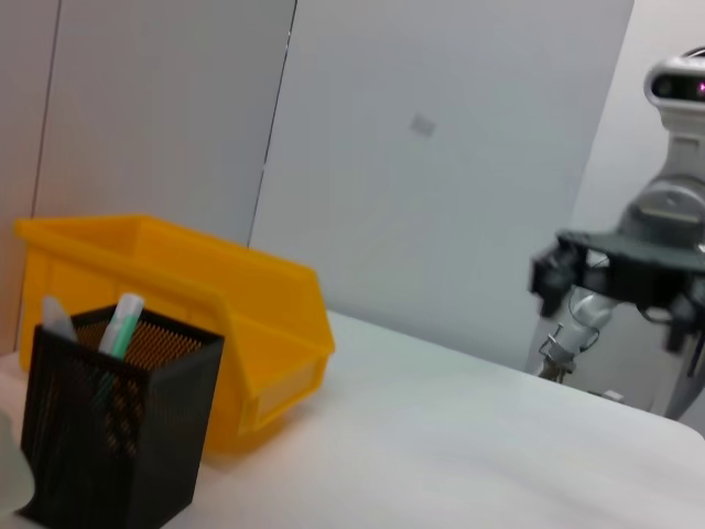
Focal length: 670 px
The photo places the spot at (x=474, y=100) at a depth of 83 cm.
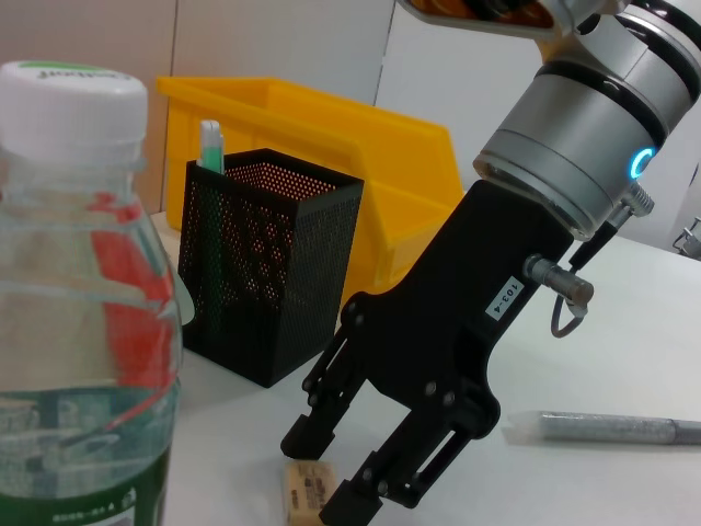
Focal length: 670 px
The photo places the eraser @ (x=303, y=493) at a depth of 28 cm.
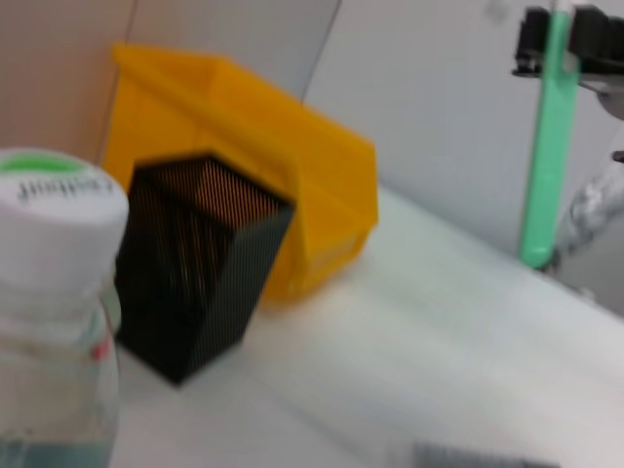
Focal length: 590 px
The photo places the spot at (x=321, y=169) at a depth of 54 cm.
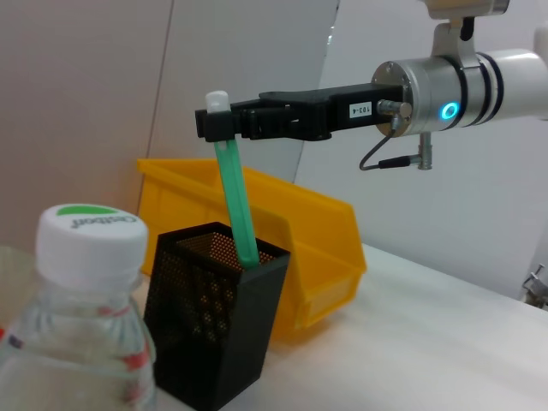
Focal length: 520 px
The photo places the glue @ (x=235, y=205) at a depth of 36 cm.
